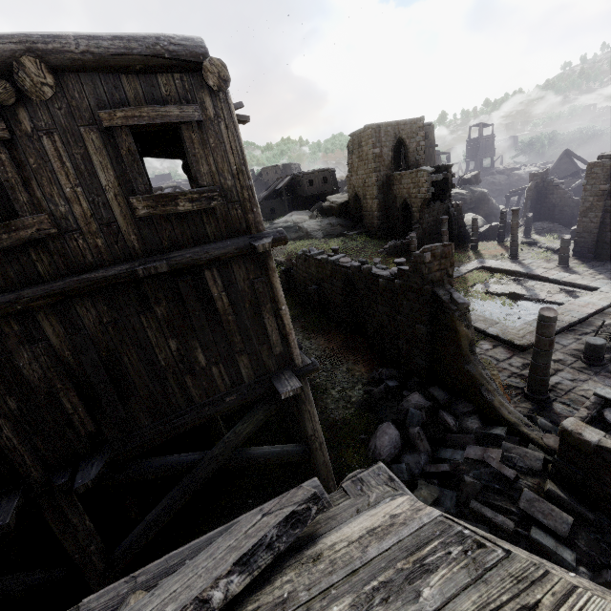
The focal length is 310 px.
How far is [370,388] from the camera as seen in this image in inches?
465

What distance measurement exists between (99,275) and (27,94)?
2340 mm

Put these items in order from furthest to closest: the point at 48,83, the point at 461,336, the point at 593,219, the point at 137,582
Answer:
1. the point at 593,219
2. the point at 461,336
3. the point at 48,83
4. the point at 137,582

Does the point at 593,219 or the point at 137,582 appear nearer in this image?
the point at 137,582

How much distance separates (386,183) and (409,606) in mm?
32824

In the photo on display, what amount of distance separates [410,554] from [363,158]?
3371 centimetres

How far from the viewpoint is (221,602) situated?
5.14 feet

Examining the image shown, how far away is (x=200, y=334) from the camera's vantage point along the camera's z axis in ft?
17.7

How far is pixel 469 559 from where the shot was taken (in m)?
1.40

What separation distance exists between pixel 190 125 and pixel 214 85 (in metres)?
0.70

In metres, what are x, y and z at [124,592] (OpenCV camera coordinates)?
(-1.21, 1.91, 2.04)

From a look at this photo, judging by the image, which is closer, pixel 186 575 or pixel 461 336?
pixel 186 575

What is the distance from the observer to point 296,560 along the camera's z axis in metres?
1.83

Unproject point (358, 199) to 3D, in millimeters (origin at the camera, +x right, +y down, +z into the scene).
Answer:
(6022, -12097, 34719)

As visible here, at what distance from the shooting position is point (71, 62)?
389cm

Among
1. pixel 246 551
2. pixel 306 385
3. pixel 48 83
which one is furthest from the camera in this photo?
pixel 306 385

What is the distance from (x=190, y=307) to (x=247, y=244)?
1.45 meters

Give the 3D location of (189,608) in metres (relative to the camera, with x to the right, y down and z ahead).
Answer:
(-0.57, 1.49, 1.51)

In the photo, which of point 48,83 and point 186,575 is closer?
point 186,575

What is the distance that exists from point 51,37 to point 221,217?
9.41 ft

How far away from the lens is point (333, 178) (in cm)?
4722

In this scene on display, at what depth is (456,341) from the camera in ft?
31.3

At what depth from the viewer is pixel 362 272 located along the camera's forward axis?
13398mm
